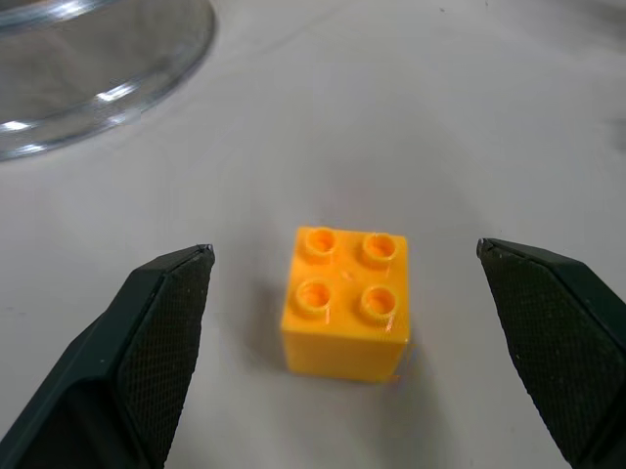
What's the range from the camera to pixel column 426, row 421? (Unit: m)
0.112 metres.

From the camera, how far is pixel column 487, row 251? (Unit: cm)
10.0 centimetres.

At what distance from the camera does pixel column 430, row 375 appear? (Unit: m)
0.119 metres.

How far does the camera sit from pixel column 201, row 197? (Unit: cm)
17.0 centimetres.

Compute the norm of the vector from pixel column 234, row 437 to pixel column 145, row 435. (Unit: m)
0.052 metres.

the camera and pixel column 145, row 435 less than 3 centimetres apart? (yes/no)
No.

